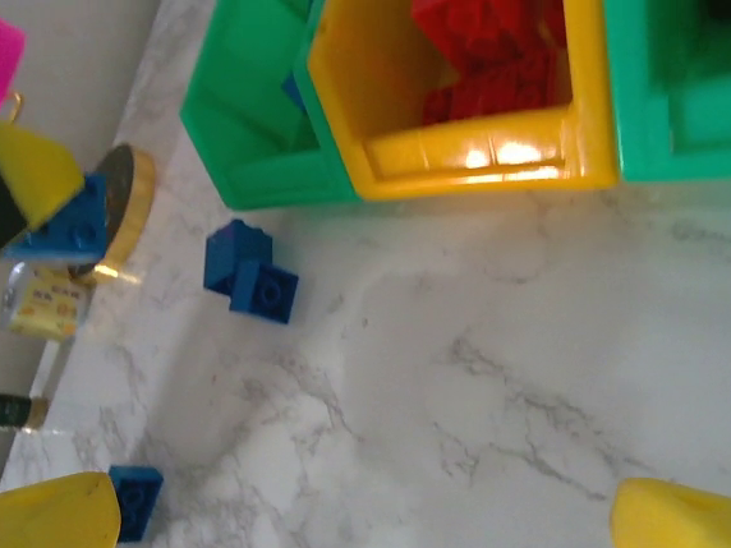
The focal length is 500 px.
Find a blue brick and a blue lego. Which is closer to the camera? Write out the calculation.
Blue brick: at (73, 236), depth ≈ 18.3 cm
Blue lego: at (138, 483), depth ≈ 34.3 cm
Comparison: 18.3 < 34.3
Closer to the camera: blue brick
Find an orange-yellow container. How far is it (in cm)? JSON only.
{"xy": [375, 64], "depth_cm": 23.5}
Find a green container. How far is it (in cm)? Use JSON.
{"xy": [238, 96], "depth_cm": 32.0}
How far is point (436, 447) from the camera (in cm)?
22.0
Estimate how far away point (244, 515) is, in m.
0.288
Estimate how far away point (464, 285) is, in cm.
23.2
